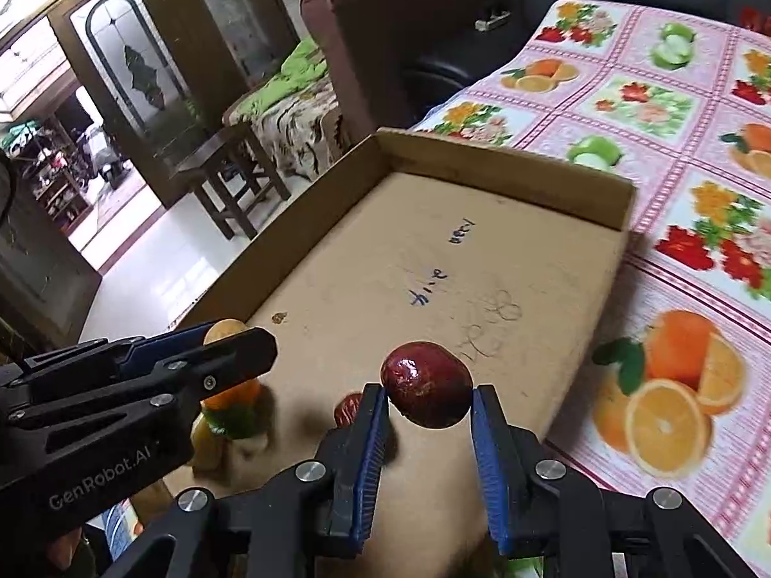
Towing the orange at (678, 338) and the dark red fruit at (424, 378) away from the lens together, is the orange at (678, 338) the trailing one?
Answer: No.
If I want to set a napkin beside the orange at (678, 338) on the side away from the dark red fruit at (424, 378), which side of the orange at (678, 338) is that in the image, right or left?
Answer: Right.
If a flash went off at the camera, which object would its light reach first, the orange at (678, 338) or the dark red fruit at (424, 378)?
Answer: The dark red fruit.
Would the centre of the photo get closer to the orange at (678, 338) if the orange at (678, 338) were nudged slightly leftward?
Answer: Yes.
